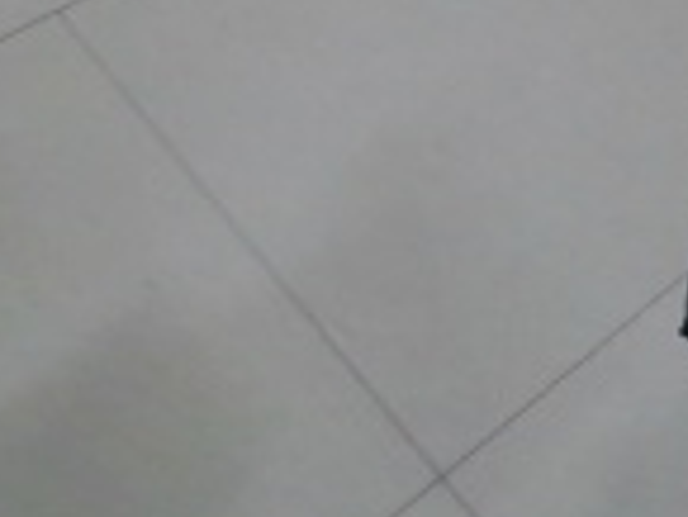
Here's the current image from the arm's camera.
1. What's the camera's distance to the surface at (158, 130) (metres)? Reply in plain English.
I'd estimate 0.154 m.
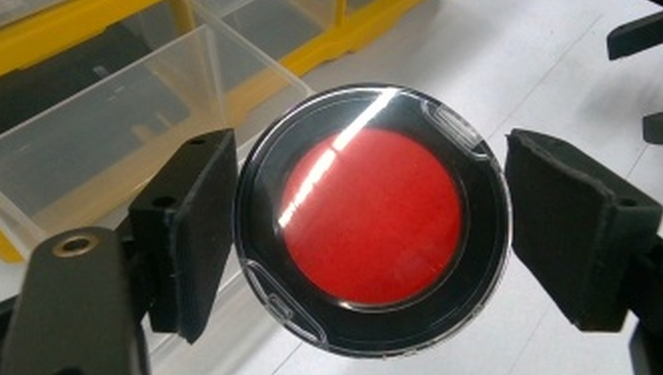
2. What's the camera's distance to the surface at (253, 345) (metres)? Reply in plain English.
I'd estimate 0.225 m.
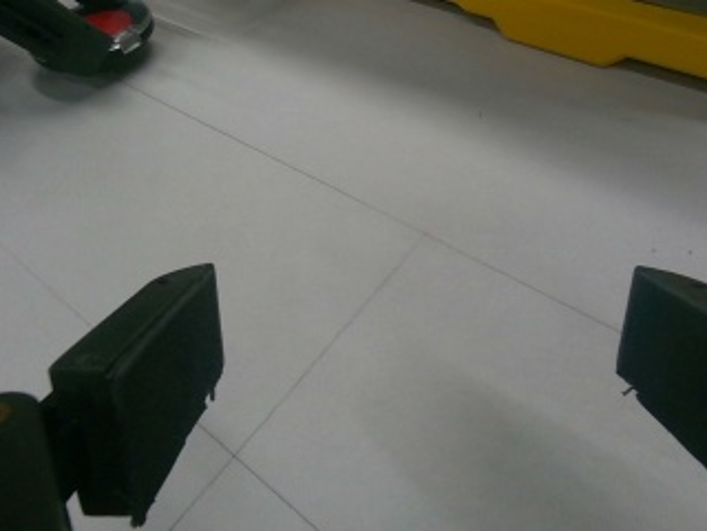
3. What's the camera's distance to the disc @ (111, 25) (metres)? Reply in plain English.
I'd estimate 0.248 m.
